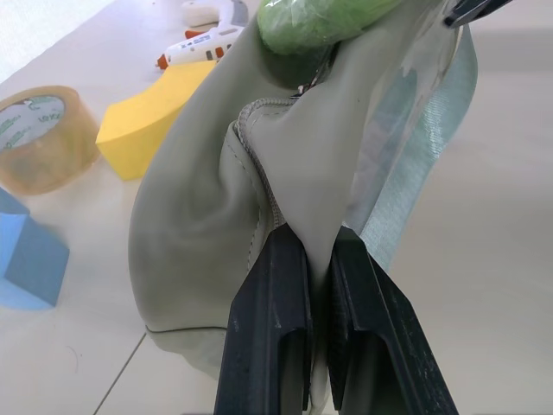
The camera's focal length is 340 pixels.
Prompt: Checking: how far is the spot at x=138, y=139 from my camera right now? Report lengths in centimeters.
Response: 27 cm

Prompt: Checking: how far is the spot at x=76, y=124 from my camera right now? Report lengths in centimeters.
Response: 30 cm

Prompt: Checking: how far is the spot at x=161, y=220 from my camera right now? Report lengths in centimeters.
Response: 10 cm

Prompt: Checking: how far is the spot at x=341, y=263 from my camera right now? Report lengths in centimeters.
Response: 7 cm

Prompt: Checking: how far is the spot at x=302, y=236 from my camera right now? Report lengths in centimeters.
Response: 7 cm

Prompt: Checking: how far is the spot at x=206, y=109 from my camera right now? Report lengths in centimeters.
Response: 11 cm

